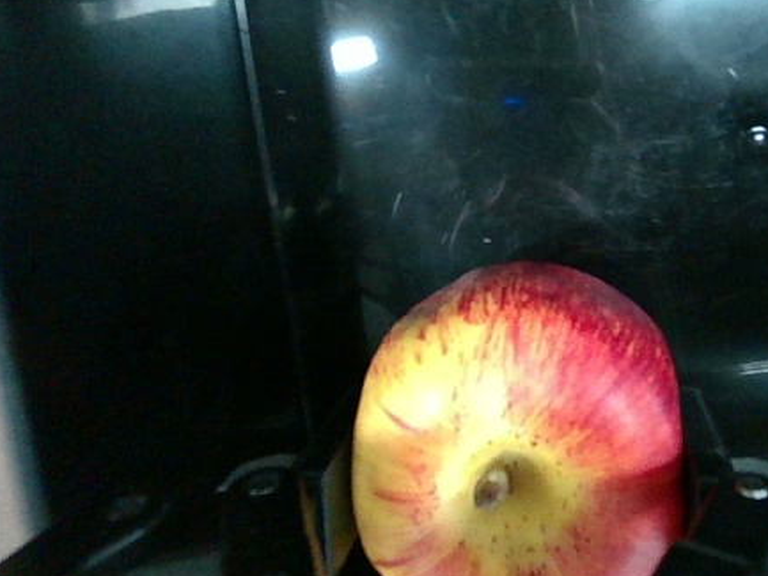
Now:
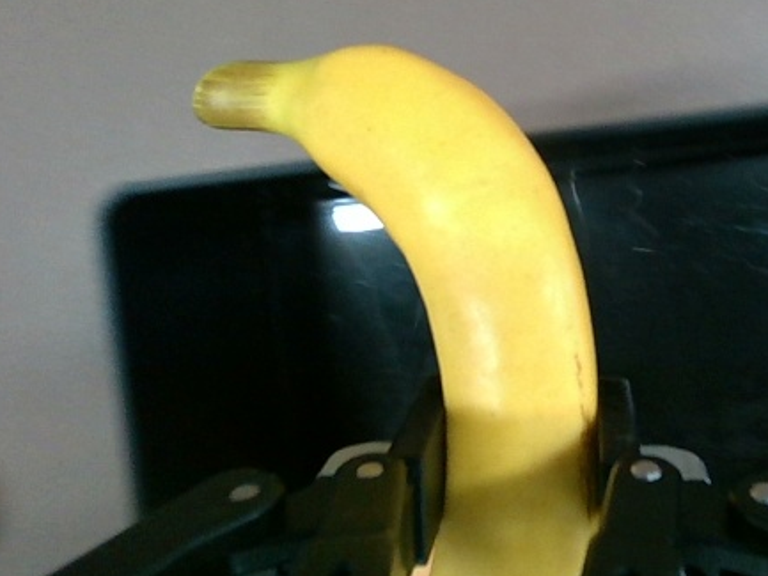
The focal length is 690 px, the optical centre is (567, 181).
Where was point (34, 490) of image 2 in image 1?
out of view
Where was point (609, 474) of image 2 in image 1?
on the gripper
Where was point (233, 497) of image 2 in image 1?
on the gripper
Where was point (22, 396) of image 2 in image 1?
out of view
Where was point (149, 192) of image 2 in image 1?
out of view
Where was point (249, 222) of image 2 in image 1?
out of view
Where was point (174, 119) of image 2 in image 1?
out of view
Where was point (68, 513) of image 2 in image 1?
out of view
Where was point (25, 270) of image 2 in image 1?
out of view
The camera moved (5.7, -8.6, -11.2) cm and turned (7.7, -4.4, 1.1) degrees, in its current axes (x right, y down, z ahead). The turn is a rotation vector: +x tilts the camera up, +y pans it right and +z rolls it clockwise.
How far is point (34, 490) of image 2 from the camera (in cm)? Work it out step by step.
Same point in image 1: out of view, so can't triangulate
Depth ≈ 33.3 cm
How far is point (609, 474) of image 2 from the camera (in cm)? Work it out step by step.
Same point in image 1: it moves with the camera, so can't triangulate
Depth ≈ 12.2 cm
